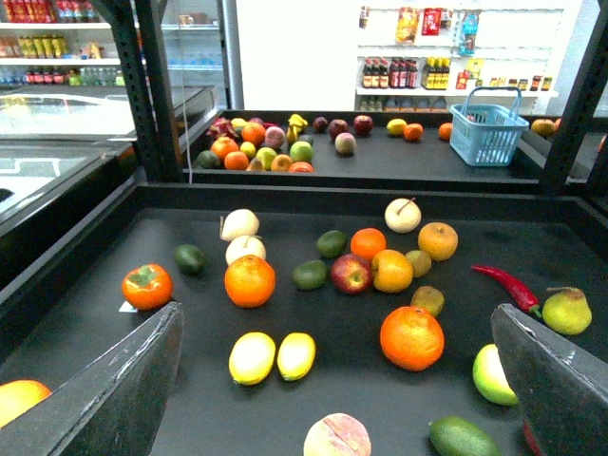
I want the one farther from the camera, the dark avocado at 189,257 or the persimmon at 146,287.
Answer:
the dark avocado
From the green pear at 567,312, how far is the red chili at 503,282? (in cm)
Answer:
about 13.8cm
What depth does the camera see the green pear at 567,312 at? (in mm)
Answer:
about 662mm
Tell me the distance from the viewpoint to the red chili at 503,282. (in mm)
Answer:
about 786mm
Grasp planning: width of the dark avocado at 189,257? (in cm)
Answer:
about 7.7cm
